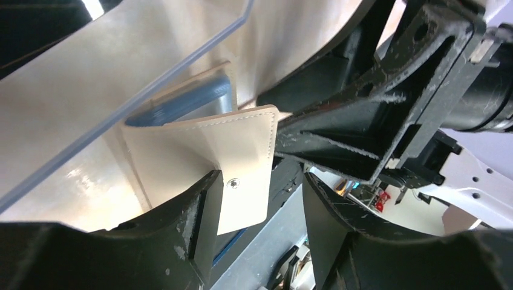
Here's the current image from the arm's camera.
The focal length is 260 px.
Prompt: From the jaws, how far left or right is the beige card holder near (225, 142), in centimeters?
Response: Left: 1.9 cm.

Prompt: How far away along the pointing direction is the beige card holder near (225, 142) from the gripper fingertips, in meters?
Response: 0.011 m.

